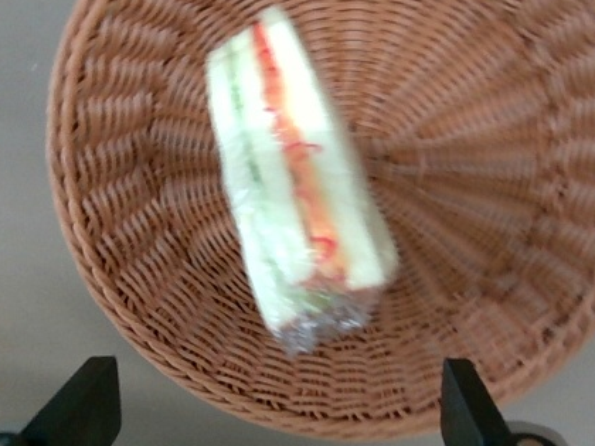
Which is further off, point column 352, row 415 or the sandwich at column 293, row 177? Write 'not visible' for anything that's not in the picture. Point column 352, row 415.
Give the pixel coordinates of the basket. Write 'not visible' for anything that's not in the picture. column 548, row 128
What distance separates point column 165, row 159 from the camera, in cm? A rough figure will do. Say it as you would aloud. Thirty-one centimetres.
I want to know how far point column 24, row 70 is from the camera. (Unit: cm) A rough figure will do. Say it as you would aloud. Thirty-two centimetres.
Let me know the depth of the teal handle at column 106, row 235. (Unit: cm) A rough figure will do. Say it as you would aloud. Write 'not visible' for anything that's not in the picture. not visible
